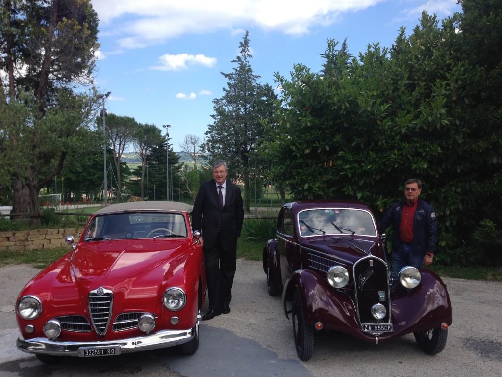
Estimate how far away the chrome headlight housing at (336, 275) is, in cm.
439.1
